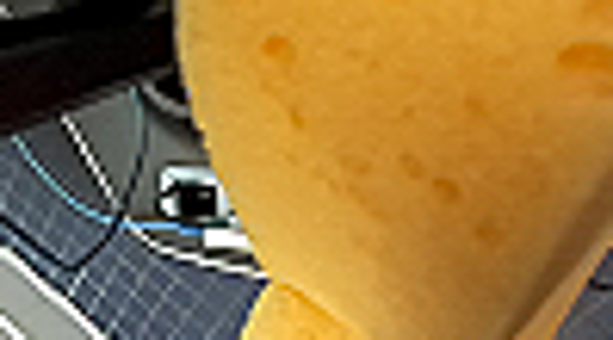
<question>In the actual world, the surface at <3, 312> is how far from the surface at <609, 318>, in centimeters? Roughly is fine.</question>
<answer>Around 105 cm.</answer>
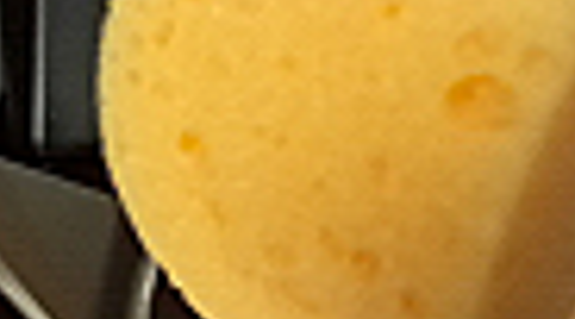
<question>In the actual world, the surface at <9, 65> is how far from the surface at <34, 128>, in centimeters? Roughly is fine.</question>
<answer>Around 5 cm.</answer>
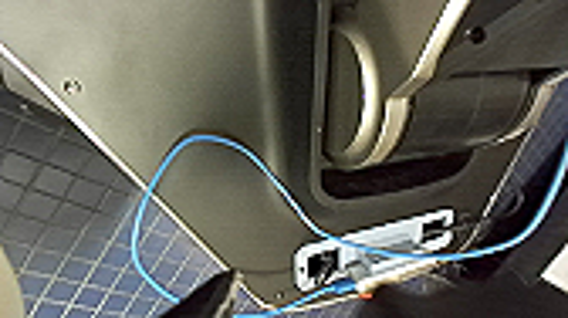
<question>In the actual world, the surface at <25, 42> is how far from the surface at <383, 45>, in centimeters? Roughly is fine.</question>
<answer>Around 23 cm.</answer>
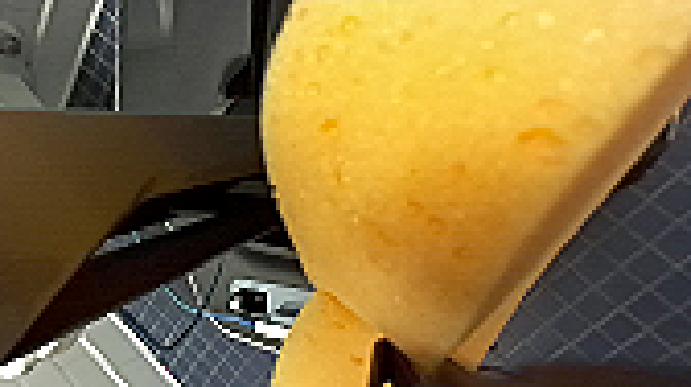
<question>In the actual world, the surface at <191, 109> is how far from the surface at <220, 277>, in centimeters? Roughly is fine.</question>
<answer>Around 22 cm.</answer>
